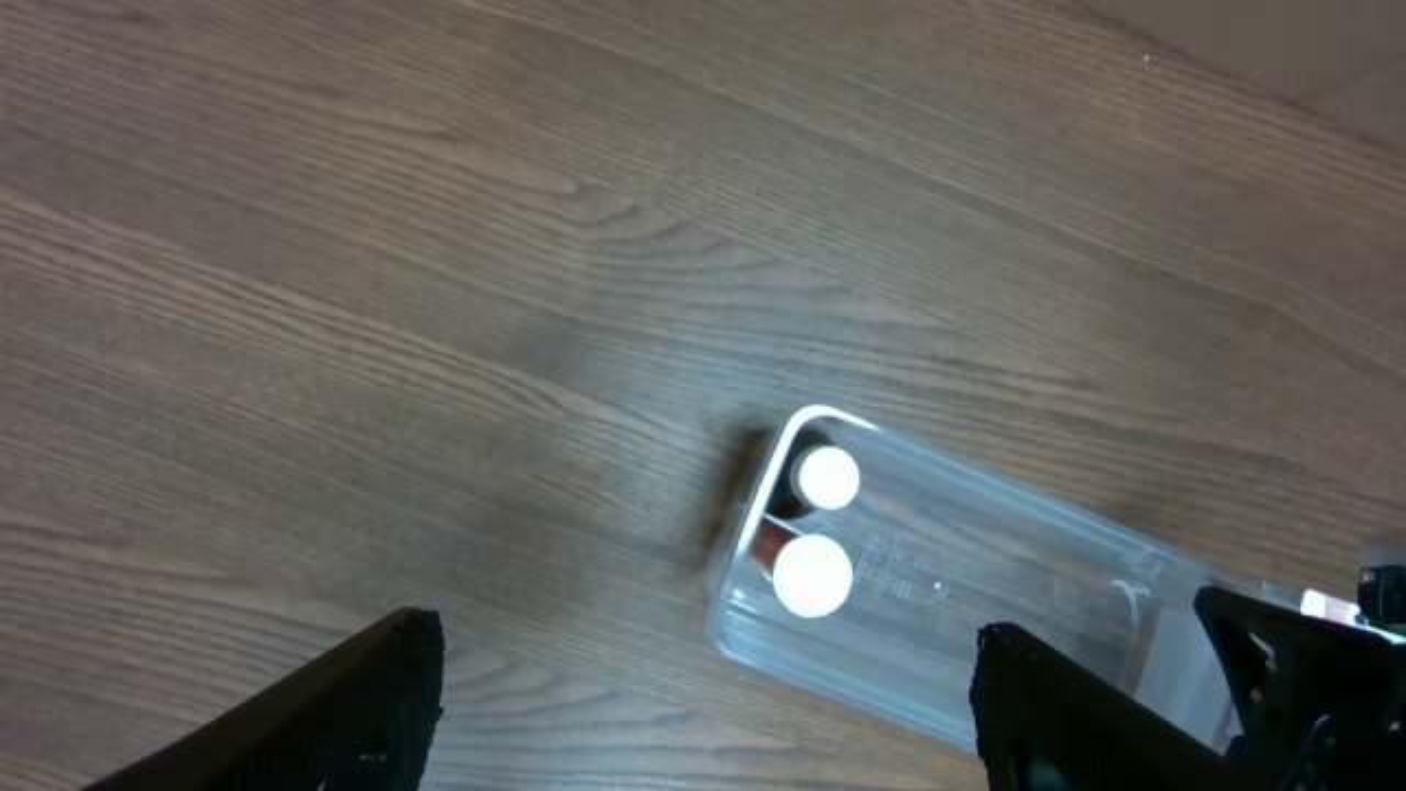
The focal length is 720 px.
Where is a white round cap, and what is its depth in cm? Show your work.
Pixel: (813, 572)
Opposite edges: (812, 535), (812, 616)
Span in the image = 616 - 535 = 81 px
True span ≈ 3.4 cm
Distance from the camera = focal length * true span / span in the image = 720 * 3.4 / 81 = 30.2 cm
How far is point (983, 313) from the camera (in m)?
0.475
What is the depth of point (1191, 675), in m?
0.483
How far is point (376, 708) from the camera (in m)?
0.078
